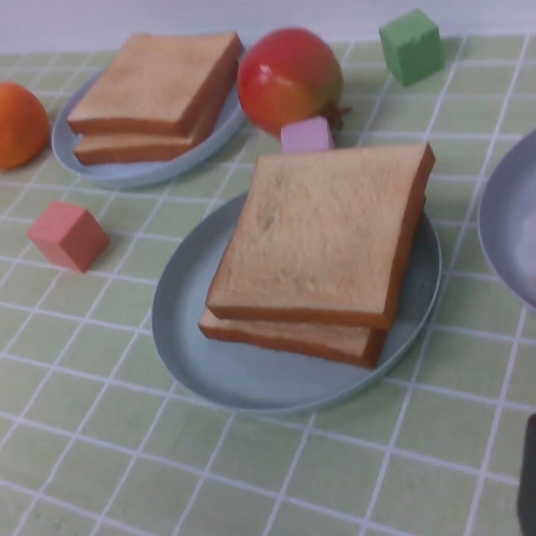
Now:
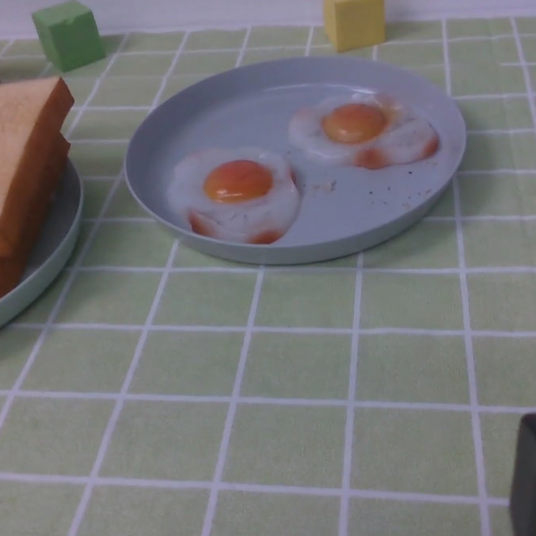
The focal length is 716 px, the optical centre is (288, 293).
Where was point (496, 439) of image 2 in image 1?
out of view
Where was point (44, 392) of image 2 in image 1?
[415, 453]
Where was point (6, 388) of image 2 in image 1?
[383, 443]
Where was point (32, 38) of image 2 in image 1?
[372, 41]
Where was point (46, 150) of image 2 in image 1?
[414, 219]
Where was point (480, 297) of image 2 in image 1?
out of view
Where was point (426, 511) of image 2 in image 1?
out of view
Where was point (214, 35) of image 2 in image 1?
out of view
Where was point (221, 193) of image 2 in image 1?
out of view
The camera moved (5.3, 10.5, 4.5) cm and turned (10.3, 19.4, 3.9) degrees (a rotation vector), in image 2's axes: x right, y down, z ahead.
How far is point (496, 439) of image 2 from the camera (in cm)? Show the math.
Same point in image 1: out of view, so can't triangulate
Depth ≈ 26.6 cm
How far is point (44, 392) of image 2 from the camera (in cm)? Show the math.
Same point in image 1: (415, 453)
Lens distortion: small
With the camera's turn undone = (415, 453) rotated by (-10.3, -19.4, -3.9) degrees = (186, 594)
Shift in y = 594 - 392 = 202 px
Pixels from centre = 594 - 293 = 301 px
Depth = (focal length * move down - pixels from centre * move ahead) / shift = (716 * 10.5 - 301 * 4.5) / 202 = (7518 - 1354.5) / 202 = 6163.5 / 202 = 30.5 cm
